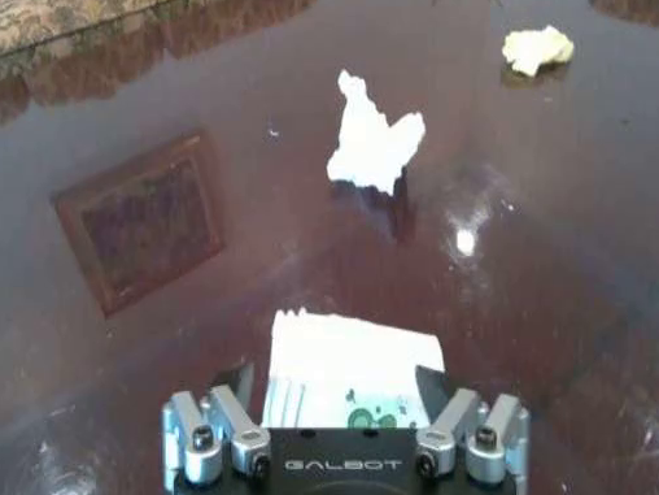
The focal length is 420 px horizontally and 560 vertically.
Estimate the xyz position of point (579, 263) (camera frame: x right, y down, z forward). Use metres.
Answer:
(0.202, 0.009, 0.352)

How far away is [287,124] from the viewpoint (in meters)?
0.52

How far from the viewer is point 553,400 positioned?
283 millimetres

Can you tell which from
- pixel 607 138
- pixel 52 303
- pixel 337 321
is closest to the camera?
pixel 337 321

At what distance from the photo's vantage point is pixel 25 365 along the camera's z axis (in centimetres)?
32.8

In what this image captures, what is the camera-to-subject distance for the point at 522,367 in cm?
29.9

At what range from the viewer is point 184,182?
46.3 cm

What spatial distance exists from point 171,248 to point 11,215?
21.4 centimetres

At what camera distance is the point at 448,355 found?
308mm

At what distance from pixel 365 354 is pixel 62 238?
32.8cm

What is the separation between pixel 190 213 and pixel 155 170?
0.292 feet

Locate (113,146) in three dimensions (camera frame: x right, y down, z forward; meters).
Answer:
(-0.276, -0.097, 0.522)

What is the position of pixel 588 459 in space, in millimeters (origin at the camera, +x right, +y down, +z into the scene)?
(154, 94, 259)

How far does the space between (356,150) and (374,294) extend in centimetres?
13.7

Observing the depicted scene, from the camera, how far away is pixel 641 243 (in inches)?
14.19

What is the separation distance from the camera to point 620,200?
1.289 ft

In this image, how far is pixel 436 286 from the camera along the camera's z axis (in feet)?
1.14

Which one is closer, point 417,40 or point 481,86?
point 481,86

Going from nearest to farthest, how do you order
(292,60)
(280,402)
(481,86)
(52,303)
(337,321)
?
(280,402) → (337,321) → (52,303) → (481,86) → (292,60)

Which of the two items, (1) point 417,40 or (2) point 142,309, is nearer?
(2) point 142,309

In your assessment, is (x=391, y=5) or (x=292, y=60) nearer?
(x=292, y=60)

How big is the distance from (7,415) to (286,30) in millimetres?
569

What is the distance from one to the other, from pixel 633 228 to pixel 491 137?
0.492ft
